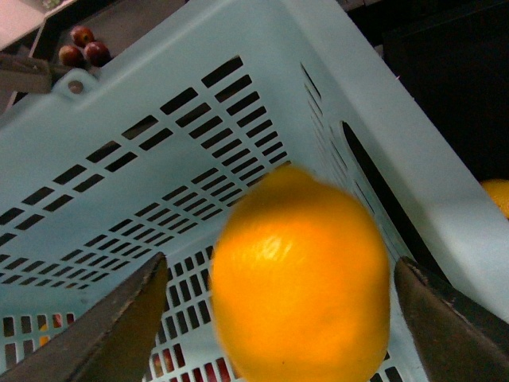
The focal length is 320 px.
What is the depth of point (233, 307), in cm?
10.0
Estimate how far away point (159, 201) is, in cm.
26.9
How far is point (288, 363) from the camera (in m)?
0.097
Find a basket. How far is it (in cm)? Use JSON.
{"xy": [119, 103], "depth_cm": 17.9}
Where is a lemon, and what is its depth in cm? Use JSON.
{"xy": [298, 278], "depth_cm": 9.4}
